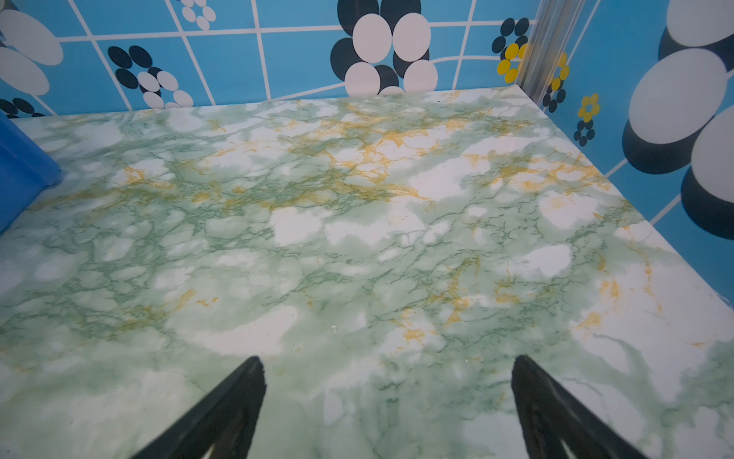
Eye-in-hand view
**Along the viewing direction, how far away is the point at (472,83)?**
About 42.5 centimeters.

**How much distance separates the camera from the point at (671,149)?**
About 25.8 centimeters.

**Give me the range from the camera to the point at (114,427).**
About 13.9 centimeters.

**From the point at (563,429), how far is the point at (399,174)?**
About 22.9 centimeters.

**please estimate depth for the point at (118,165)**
About 27.9 centimeters.

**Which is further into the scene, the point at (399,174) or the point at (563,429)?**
The point at (399,174).

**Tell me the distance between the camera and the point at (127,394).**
About 14.9 centimeters.

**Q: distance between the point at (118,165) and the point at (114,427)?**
About 25.5 centimeters.

